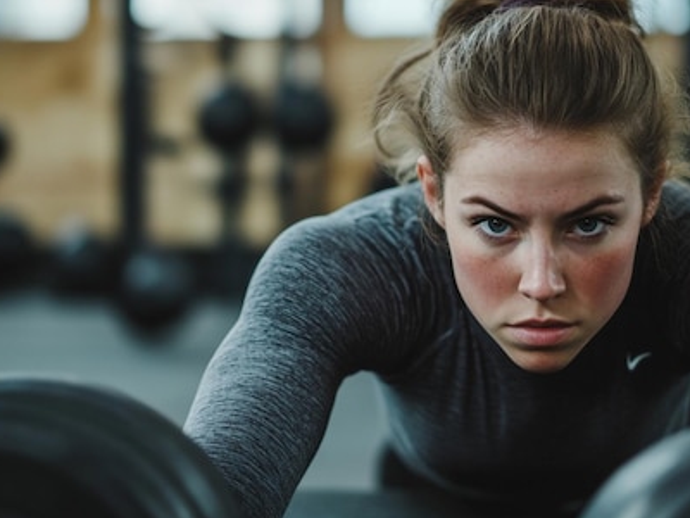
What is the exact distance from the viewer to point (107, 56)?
610cm

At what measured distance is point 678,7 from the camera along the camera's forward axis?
177 inches

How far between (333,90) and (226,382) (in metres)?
5.15

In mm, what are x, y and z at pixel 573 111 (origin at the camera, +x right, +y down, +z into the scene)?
(153, -99, 757)

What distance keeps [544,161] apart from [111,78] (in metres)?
5.60

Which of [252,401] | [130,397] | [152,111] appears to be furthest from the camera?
[152,111]

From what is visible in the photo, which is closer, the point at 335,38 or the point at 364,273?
the point at 364,273

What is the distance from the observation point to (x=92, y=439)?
591 mm

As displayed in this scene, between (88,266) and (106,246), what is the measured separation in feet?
0.65

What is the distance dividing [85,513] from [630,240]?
41cm

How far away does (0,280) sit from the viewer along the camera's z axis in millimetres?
5257

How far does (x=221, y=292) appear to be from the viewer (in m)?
4.73

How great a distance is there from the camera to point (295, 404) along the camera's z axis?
810 mm

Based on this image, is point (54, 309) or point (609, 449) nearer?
point (609, 449)

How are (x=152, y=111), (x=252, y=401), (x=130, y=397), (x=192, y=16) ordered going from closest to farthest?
(x=130, y=397), (x=252, y=401), (x=192, y=16), (x=152, y=111)

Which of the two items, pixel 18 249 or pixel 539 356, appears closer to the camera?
pixel 539 356

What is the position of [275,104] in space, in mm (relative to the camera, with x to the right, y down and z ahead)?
(-250, -555, 4123)

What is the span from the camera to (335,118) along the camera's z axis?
14.2ft

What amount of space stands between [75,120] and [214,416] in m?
5.62

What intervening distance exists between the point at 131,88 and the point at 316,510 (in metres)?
2.48

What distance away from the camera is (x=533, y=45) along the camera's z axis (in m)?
0.80

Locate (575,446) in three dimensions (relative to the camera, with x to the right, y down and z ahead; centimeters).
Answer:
(21, 17, 101)

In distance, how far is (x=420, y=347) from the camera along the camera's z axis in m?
0.95
